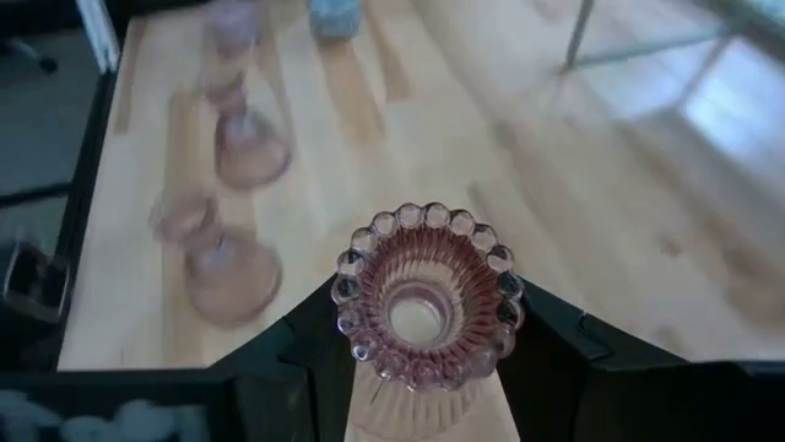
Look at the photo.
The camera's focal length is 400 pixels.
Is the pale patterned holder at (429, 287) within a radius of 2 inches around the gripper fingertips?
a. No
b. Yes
b. Yes
